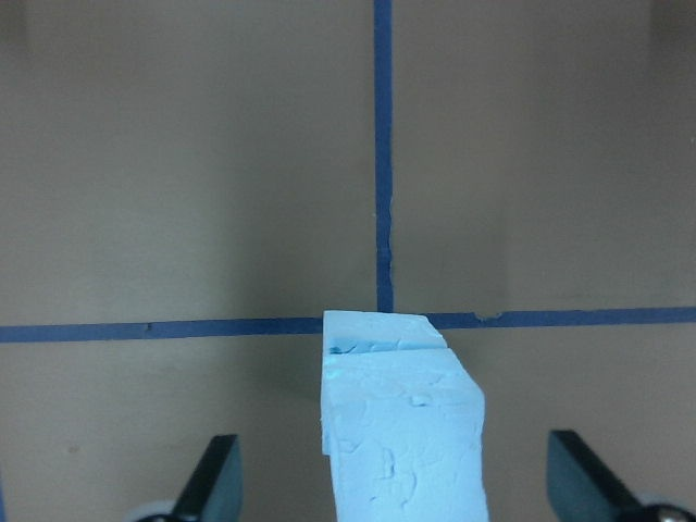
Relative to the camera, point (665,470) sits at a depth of 0.33 metres.
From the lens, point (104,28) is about 0.27 metres away.
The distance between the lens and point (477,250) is 0.30 metres.
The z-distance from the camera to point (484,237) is 0.30 metres.
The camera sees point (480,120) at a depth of 0.29 metres.
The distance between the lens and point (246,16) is 0.28 metres.
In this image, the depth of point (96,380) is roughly 0.30 metres.
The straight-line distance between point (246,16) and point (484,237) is 0.18 metres.
